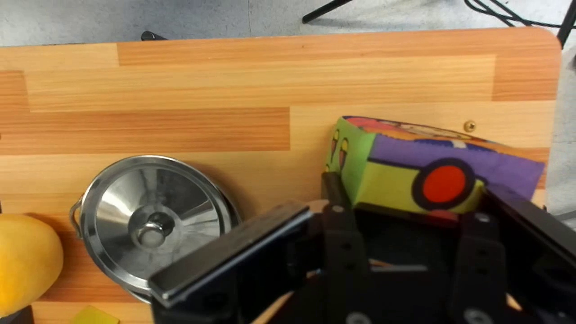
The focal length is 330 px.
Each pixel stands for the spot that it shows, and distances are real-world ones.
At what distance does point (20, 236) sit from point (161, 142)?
109 mm

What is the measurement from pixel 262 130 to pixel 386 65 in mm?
95

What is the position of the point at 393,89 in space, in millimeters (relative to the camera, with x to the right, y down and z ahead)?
(71, -49, 222)

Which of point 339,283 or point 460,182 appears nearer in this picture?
point 339,283

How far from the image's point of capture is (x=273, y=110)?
0.754 ft

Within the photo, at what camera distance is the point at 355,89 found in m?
0.224

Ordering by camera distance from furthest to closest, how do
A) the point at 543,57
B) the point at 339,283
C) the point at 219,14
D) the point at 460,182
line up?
the point at 219,14
the point at 543,57
the point at 460,182
the point at 339,283

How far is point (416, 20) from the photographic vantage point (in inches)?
29.93

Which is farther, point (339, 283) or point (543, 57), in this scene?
point (543, 57)

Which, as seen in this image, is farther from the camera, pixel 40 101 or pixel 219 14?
pixel 219 14

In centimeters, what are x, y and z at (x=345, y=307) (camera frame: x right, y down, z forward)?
(1.3, 3.2, 7.3)

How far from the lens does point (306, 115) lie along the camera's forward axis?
0.752ft

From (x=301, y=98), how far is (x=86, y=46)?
0.492ft

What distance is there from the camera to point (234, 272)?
9.3 cm

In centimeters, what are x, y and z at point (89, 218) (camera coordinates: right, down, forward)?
(-13.0, 3.7, 21.7)

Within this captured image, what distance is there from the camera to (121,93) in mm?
234

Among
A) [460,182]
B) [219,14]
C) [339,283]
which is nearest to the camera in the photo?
[339,283]

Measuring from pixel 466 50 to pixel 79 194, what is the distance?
0.293 meters

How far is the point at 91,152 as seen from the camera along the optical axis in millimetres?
244

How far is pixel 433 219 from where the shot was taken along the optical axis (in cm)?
12.9

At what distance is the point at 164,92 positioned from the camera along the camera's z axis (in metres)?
0.232

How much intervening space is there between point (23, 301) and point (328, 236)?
234mm

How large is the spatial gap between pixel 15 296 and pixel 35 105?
0.131m
